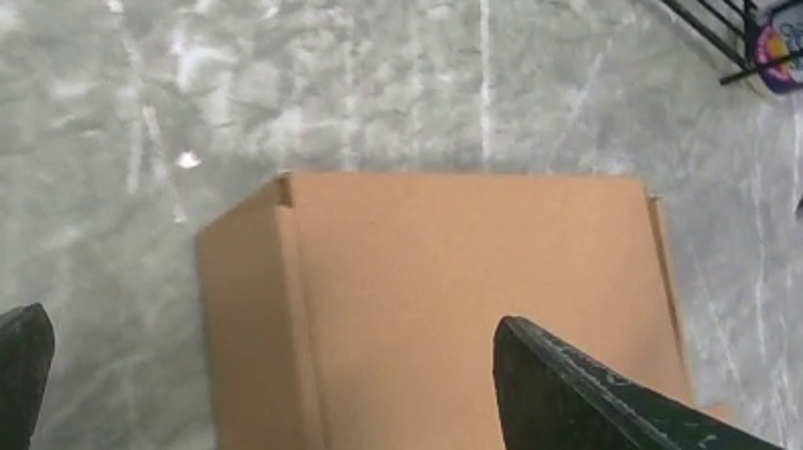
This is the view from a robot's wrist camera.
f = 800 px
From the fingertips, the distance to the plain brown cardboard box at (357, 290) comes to 7 centimeters.
